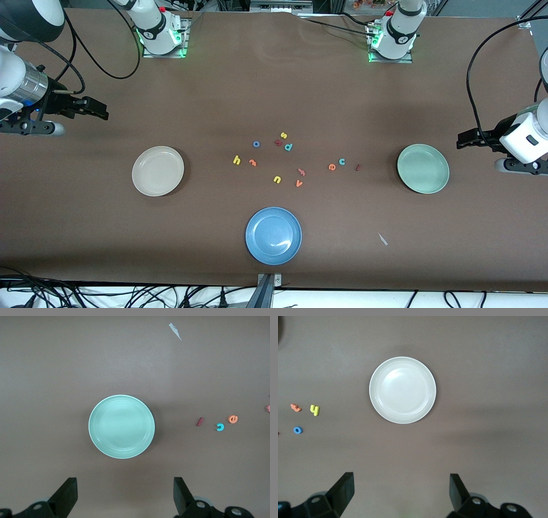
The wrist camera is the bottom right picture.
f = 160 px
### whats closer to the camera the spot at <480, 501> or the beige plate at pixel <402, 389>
the spot at <480, 501>

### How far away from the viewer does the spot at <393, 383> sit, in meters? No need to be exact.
0.50 meters

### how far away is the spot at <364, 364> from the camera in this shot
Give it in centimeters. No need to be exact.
49 centimeters

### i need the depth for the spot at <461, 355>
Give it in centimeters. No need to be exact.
47 centimeters

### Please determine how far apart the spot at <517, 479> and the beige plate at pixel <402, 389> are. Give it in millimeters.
503 millimeters

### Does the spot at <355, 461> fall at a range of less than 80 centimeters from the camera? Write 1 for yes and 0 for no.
1

